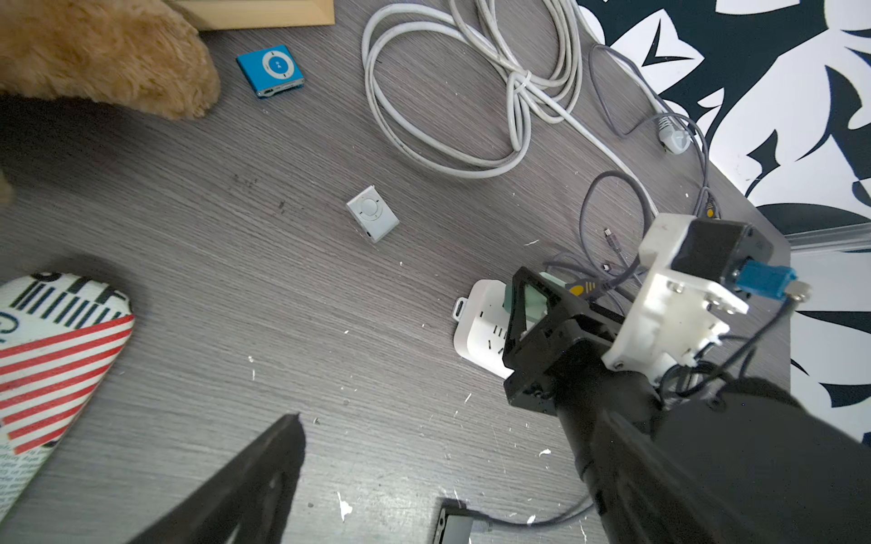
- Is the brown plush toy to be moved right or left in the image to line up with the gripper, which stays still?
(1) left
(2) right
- 2
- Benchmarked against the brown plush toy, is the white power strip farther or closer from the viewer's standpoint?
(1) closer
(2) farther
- 2
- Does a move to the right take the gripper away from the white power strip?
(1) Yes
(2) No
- 2
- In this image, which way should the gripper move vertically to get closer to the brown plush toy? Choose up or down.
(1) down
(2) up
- 2
